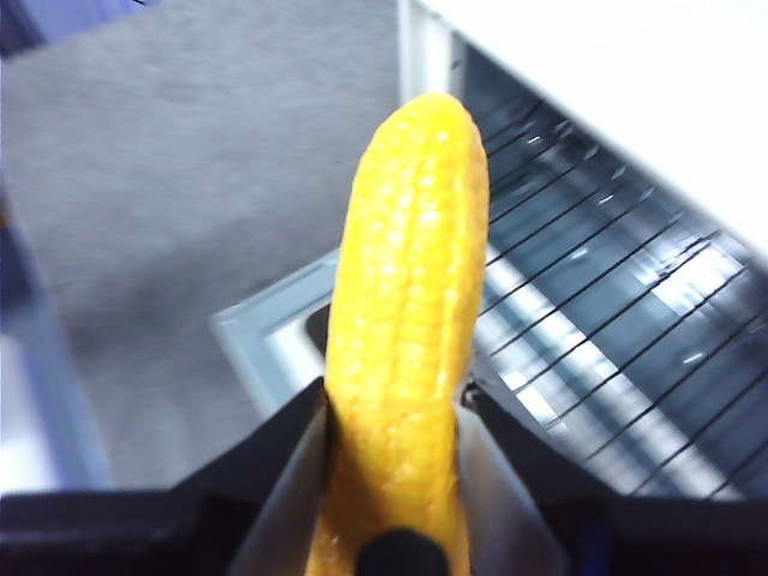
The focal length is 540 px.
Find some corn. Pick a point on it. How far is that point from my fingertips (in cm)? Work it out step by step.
Where the fingertips would meet: pixel (393, 390), depth ≈ 13.4 cm
Corn: pixel (409, 276), depth ≈ 11.1 cm
Forward = object depth − fingertip depth = 11.1 − 13.4 = -2.3 cm
Right of the fingertips ≈ 0.3 cm
Down from the fingertips ≈ -2.8 cm
Total distance = √(forward² + right² + down²) = √((-2.3)² + 0.3² + (-2.8)²) = 3.6 cm
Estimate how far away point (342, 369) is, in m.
0.115
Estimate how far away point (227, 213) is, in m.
0.447
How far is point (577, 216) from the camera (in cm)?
40.2
